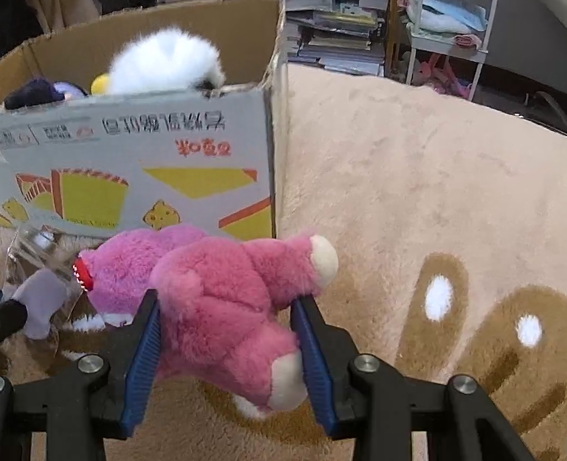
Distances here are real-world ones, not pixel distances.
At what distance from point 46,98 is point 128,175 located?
0.419 feet

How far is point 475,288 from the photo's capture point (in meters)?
0.20

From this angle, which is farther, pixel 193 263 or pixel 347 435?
pixel 193 263

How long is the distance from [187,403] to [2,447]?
0.14 meters

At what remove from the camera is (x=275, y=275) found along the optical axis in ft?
0.38

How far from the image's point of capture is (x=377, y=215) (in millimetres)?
230

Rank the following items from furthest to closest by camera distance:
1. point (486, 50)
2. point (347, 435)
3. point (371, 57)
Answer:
1. point (371, 57)
2. point (486, 50)
3. point (347, 435)

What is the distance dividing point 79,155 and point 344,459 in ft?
0.68

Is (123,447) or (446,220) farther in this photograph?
(446,220)

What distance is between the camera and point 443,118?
296 mm

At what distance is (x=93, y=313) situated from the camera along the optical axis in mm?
190

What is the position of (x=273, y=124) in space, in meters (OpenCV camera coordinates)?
(-0.003, -0.044, 0.138)

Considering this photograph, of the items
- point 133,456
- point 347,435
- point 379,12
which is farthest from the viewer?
point 379,12

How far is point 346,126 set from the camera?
283mm

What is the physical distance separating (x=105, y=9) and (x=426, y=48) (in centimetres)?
92.3

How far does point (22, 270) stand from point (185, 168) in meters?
0.16

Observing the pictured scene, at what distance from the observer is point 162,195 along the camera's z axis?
0.554 ft

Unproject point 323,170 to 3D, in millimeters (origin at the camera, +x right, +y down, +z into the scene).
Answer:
(31, -44, 254)

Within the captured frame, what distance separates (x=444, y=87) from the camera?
883 mm

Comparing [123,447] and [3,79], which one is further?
[3,79]

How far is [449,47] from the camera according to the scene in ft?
2.11

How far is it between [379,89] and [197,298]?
0.30m

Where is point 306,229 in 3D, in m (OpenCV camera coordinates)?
(0.015, -0.001, 0.224)
